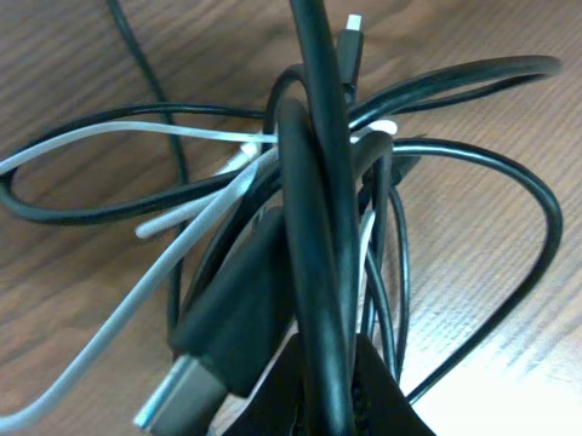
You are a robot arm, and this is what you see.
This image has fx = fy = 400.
Q1. Give me the direct distance from the spot at pixel (x=563, y=57) to the spot at pixel (x=520, y=413).
A: 20.2 cm
B: 43.8 cm
A1. A

Q2. What's the straight distance from the spot at pixel (x=131, y=365) over to the spot at pixel (x=406, y=363)?
A: 21.9 cm
B: 61.9 cm
C: 13.1 cm
D: 36.8 cm
A2. C

Q3. The spot at pixel (x=150, y=51) closer than 31 cm to the lens?
A: Yes
B: No
A3. A

Q4. Find the depth of the spot at pixel (x=520, y=413).
A: 11.0 cm
B: 3.5 cm
C: 6.2 cm
D: 19.4 cm
A4. D

Q5. What's the straight distance from the spot at pixel (x=158, y=162) over to the spot at pixel (x=449, y=51)?
A: 25.5 cm
B: 6.9 cm
C: 10.6 cm
D: 16.5 cm
A5. D

Q6. Give me the depth of the spot at pixel (x=563, y=57).
A: 21.3 cm
B: 12.6 cm
A6. A

Q7. Tell me how far into the scene the spot at pixel (x=406, y=363) sits, measured from the camera.
A: 32.4 cm
B: 19.3 cm
C: 11.5 cm
D: 6.9 cm
A7. B

